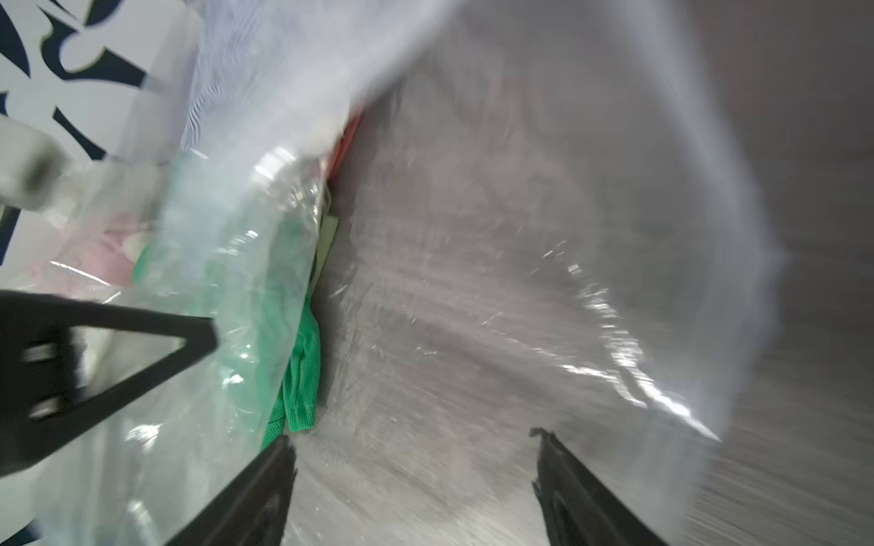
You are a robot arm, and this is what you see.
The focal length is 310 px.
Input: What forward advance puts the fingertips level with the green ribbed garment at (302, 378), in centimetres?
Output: Approx. 12.5 cm.
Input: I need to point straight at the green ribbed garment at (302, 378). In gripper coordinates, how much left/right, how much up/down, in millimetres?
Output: Move the gripper 104 mm left and 95 mm down.
